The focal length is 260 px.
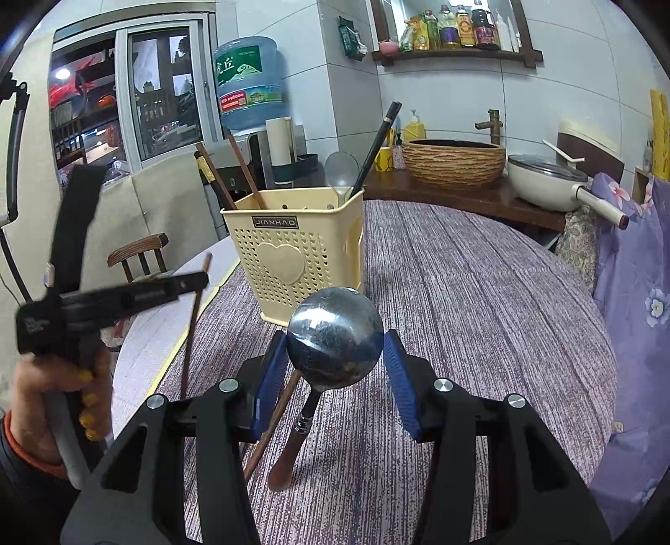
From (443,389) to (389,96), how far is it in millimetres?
1301

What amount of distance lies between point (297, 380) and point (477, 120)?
116.4 cm

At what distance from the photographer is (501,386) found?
195 mm

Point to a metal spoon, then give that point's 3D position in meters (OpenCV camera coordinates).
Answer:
(335,336), at (0.000, 0.029, 0.112)

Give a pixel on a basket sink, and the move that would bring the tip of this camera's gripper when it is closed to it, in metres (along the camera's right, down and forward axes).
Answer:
(454, 162), offset (0.350, -0.356, 0.526)

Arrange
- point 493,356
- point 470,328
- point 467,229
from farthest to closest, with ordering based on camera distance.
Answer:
point 467,229
point 470,328
point 493,356

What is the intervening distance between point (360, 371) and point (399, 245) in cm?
36.8

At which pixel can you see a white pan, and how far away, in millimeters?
(549, 185), 477 millimeters

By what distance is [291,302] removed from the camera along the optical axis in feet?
0.944

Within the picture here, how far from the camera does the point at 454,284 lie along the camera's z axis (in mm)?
343

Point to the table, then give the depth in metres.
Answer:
[482, 294], 0.316 metres

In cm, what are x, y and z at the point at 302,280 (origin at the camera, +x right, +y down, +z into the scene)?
(-3.4, 1.0, 25.9)

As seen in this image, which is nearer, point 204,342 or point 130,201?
point 204,342

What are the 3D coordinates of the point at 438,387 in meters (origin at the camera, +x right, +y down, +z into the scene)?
(0.034, 0.038, 0.073)

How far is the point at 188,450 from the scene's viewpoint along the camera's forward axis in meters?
0.173

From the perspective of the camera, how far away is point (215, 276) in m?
0.446

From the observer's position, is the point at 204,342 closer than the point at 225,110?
Yes

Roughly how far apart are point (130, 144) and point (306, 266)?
994 millimetres

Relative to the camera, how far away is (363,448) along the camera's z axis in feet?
0.576

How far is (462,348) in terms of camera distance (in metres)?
0.248

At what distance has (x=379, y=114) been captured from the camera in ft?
3.481
